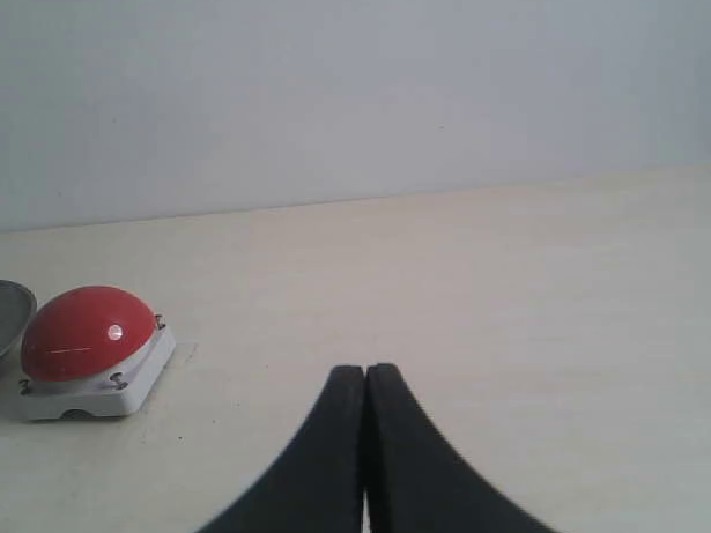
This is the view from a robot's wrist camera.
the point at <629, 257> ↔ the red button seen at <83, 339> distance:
0.454 metres
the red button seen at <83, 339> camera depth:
0.390 metres
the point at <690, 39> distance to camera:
0.590 metres
